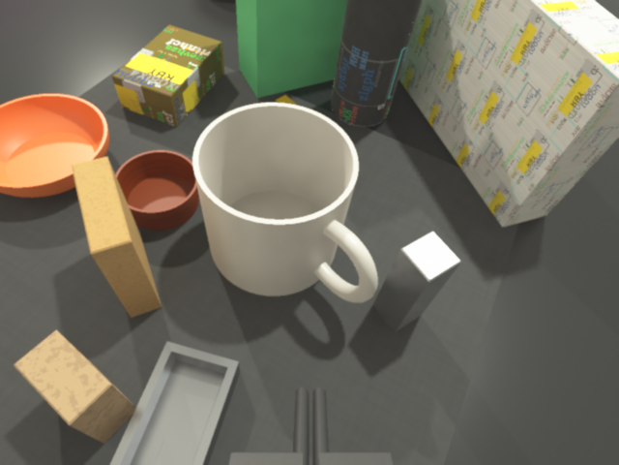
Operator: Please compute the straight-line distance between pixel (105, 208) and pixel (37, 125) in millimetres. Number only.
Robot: 179
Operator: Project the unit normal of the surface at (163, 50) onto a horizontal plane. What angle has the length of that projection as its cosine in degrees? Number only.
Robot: 90
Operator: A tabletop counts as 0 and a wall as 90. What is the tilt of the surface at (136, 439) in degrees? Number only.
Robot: 87
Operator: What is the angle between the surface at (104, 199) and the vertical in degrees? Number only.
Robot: 90
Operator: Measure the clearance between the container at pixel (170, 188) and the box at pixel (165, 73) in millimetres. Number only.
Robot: 51
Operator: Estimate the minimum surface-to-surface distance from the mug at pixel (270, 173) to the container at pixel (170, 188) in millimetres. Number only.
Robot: 14
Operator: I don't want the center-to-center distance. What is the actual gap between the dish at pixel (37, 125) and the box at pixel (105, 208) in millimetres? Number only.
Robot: 44
